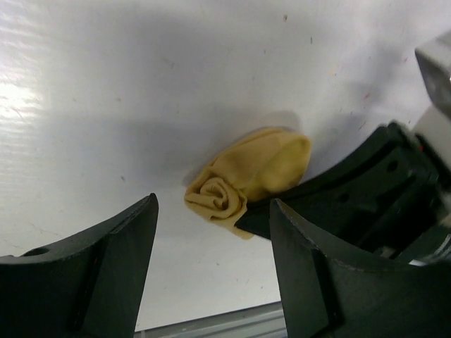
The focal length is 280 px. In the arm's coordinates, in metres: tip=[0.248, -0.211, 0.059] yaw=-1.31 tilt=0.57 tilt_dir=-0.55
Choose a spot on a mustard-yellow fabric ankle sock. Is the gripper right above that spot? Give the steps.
Mustard-yellow fabric ankle sock: pixel (265, 163)
Spot straight below the gripper: (184, 163)
Error right in the image ~ 0.048 m
Error up in the image ~ 0.003 m
Image right, in the arm's axes = (cos(yaw), sin(yaw)) = (cos(-1.31), sin(-1.31)) = (0.258, -0.966)
Image up, in the arm's axes = (-sin(yaw), cos(yaw)) = (0.966, 0.258)
Move = error right * image right + error up * image up = 0.048 * (0.258, -0.966) + 0.003 * (0.966, 0.258) = (0.015, -0.046) m
Goal = tip + move = (0.248, -0.211) + (0.015, -0.046) = (0.263, -0.257) m
Distance to move = sqrt(0.015**2 + (-0.046)**2) = 0.048 m
Lined up (within 0.02 m)? 0.048 >= 0.02, so no
